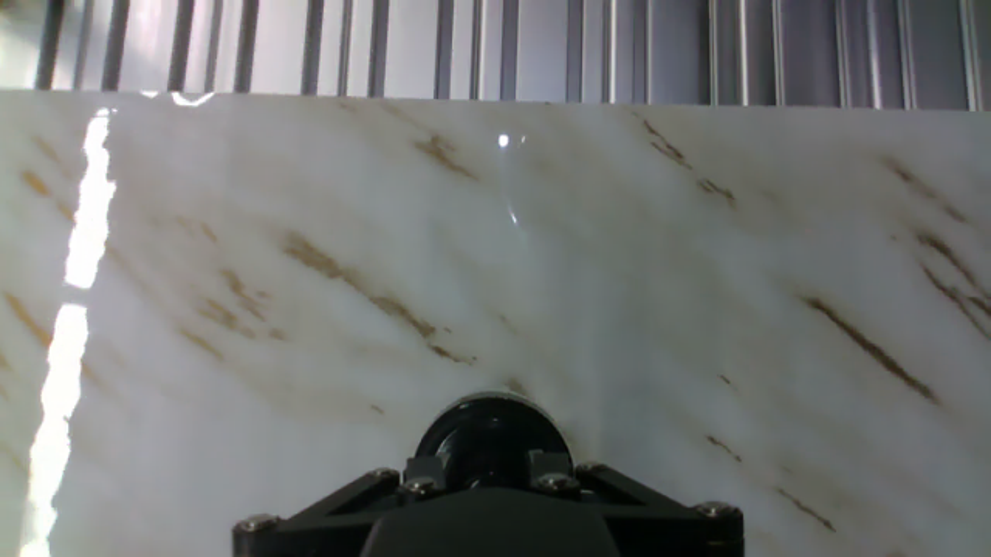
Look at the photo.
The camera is 15.5 in above the table.
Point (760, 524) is 0.0 in above the table.
